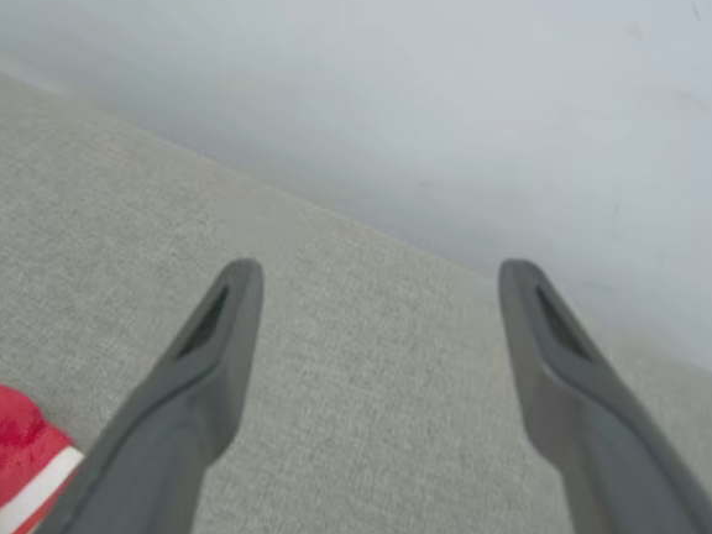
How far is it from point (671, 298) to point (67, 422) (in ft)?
1.489

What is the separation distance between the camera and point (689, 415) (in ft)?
1.026

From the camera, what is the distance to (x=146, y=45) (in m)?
0.516

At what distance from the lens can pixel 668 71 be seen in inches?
14.61

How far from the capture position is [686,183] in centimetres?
41.7

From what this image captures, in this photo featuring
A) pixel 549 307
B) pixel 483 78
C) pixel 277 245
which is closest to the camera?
pixel 549 307

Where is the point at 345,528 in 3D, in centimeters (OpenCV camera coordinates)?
(-0.4, 9.8, 22.8)

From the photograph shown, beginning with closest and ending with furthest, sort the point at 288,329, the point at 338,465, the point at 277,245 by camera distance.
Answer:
the point at 338,465
the point at 288,329
the point at 277,245

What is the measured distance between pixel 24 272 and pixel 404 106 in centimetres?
29.7

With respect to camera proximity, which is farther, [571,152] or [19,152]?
[571,152]

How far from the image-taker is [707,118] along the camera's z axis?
0.381 meters

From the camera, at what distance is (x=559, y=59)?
0.393m

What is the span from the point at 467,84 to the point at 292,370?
0.869ft

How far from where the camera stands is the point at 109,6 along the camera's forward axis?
0.504m

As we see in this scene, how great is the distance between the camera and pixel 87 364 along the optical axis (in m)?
0.247

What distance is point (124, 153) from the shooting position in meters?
0.343

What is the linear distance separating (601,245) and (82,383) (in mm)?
395

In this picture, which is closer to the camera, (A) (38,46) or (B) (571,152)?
(B) (571,152)

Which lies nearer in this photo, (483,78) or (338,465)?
(338,465)

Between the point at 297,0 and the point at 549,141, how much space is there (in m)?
0.213

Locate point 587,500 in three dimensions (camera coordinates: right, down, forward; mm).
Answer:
(27, 27, 70)

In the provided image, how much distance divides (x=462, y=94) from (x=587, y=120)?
91 millimetres

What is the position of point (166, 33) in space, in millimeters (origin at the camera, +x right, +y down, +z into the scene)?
(-160, -197, 500)
